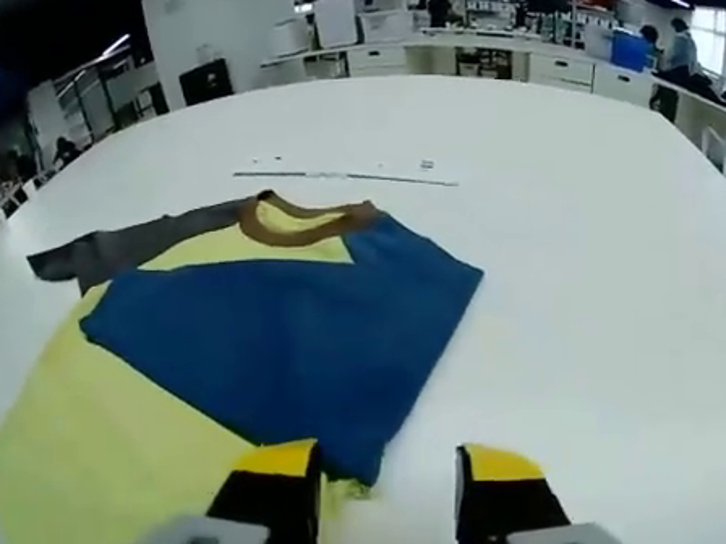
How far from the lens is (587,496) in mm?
105

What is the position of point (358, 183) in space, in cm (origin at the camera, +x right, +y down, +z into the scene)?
(-0.5, -9.1, 34.4)

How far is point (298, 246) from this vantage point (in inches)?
10.46

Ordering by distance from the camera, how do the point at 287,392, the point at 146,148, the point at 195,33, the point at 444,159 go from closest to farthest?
the point at 287,392, the point at 444,159, the point at 146,148, the point at 195,33

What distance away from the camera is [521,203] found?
0.923ft

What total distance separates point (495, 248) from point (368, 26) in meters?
2.224

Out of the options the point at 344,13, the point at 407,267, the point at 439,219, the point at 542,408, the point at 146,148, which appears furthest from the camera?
the point at 344,13

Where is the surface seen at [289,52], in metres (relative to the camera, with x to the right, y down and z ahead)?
(-0.550, -1.592, 2.072)

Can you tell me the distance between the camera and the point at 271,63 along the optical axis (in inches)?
86.21

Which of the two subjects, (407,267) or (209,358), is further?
(407,267)

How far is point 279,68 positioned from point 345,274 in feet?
9.356

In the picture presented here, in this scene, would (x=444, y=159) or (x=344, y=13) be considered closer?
(x=444, y=159)

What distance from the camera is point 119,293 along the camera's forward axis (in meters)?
0.257

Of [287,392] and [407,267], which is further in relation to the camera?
[407,267]

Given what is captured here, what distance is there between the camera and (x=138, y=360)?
7.89 inches

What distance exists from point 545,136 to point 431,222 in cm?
27.7

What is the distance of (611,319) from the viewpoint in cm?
17.4

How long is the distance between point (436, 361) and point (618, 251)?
7.18 inches

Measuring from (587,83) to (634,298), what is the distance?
79.93 inches

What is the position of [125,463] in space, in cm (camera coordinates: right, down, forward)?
(-14.5, 11.2, 14.4)

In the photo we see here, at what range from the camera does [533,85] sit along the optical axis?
66.5cm

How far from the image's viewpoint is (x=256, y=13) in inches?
89.10

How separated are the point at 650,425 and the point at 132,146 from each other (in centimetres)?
123.3
